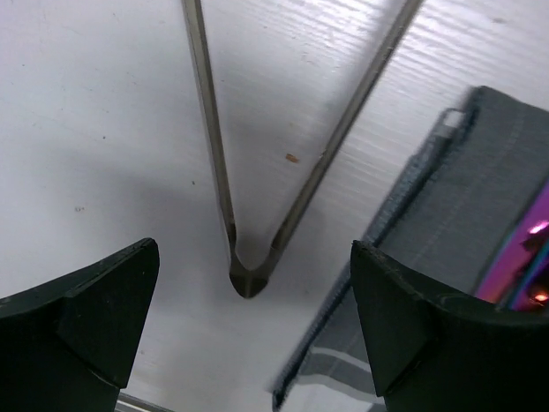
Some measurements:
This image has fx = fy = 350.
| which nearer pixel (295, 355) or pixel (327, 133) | Pixel (327, 133) |
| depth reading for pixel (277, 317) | 205 millimetres |
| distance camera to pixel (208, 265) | 195 millimetres |
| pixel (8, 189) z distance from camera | 185 millimetres |
